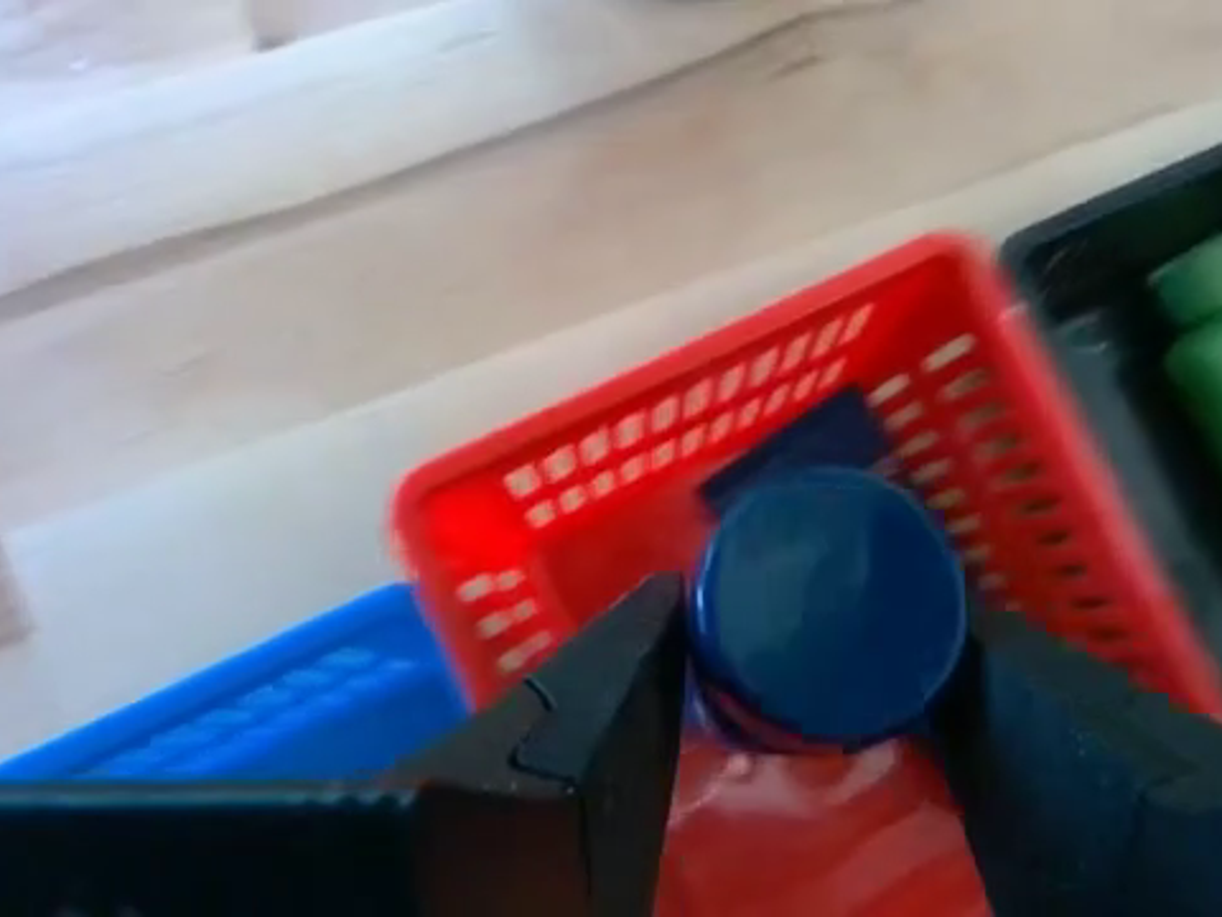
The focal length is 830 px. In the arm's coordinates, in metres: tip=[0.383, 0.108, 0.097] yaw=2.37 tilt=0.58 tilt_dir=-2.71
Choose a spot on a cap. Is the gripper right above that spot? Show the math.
Cap: pixel (831, 622)
Going straight down, the gripper lands at: (803, 609)
Error right in the image ≈ -0.006 m (measured in the arm's xy plane; from this camera angle, the point appears right of the landing spot)
Error up in the image ≈ -0.001 m
Image right, in the arm's axes = (cos(yaw), sin(yaw)) = (cos(2.37), sin(2.37)) = (-0.717, 0.697)
Image up, in the arm's axes = (-sin(yaw), cos(yaw)) = (-0.697, -0.717)
Move = error right × image right + error up × image up = -0.006 × (-0.717, 0.697) + (-0.001) × (-0.697, -0.717) = (0.005, -0.003) m
Target = tip + move = (0.383, 0.108) + (0.005, -0.003) = (0.388, 0.105) m
Distance to move = √(0.005² + (-0.003)²) = 0.006 m
Lined up (within 0.02 m)? 0.006 < 0.02, so yes
